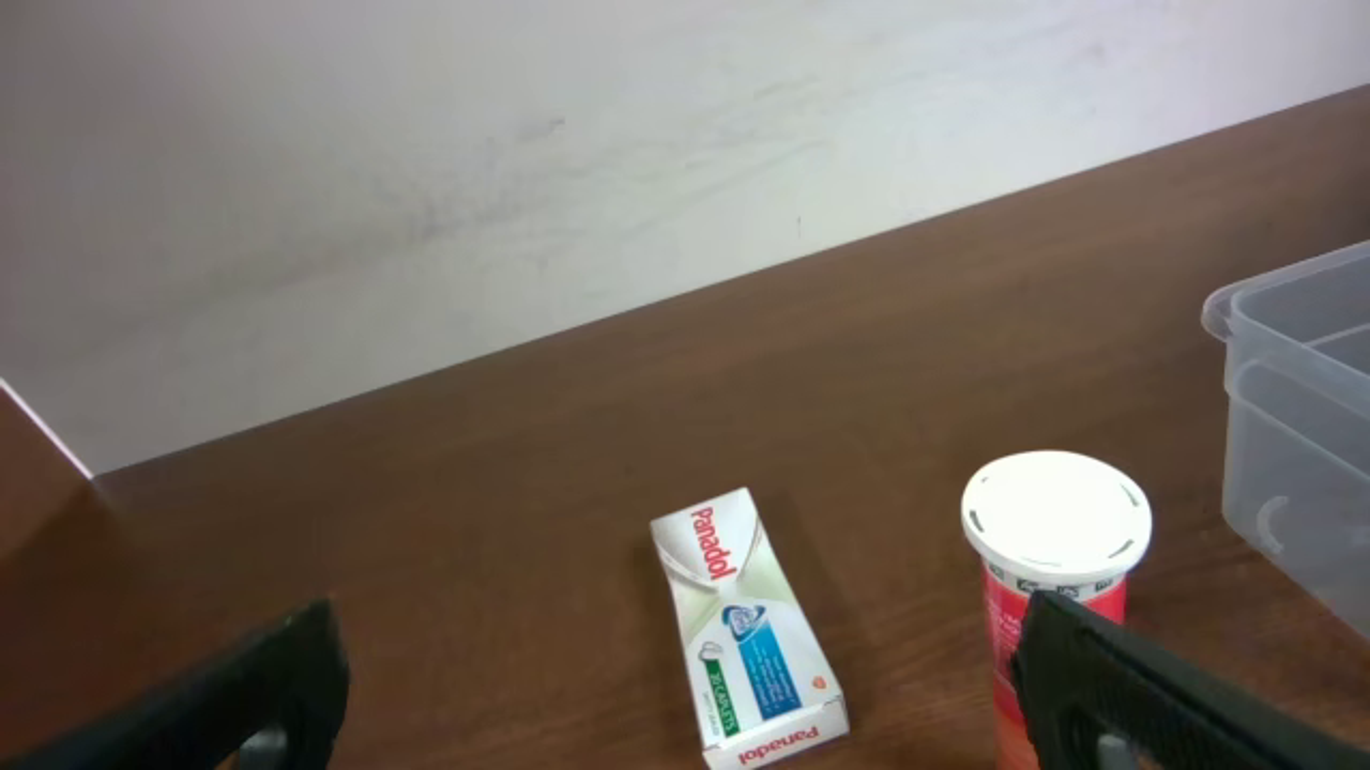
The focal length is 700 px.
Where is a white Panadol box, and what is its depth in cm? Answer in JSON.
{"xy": [763, 683], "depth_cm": 24.7}
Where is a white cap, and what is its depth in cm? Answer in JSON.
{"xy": [1054, 505], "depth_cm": 14.3}
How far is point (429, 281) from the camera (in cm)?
60.1
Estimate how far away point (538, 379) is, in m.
0.564
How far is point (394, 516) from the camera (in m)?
0.456
